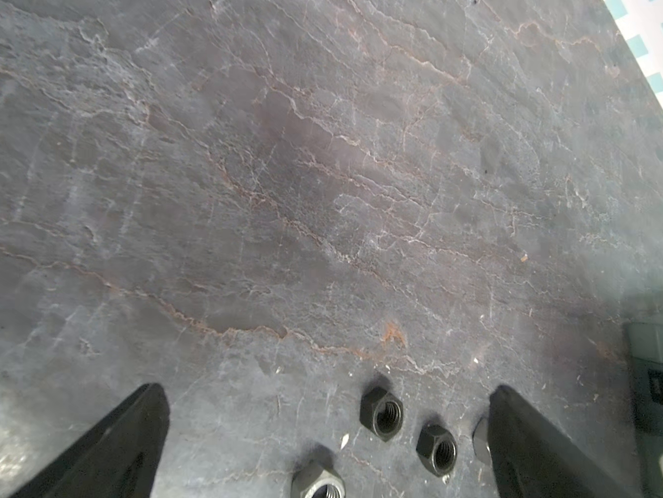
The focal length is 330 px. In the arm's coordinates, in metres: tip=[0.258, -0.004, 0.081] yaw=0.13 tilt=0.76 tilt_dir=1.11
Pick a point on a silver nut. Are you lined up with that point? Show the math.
Silver nut: at (318, 496)
Spot straight below the gripper: (246, 351)
Gap right in the image ≈ 0.037 m
Gap up in the image ≈ -0.067 m
Image right, in the arm's axes = (cos(yaw), sin(yaw)) = (cos(0.13), sin(0.13)) = (0.992, 0.130)
Image up, in the arm's axes = (-sin(yaw), cos(yaw)) = (-0.130, 0.992)
Move = gap right × image right + gap up × image up = 0.037 × (0.992, 0.130) + (-0.067) × (-0.130, 0.992) = (0.045, -0.062) m
Target = tip + move = (0.258, -0.004) + (0.045, -0.062) = (0.303, -0.066) m
Length of the move = √(0.045² + (-0.062)²) = 0.077 m
Lined up (within 0.02 m)? 0.077 ≥ 0.02, so no
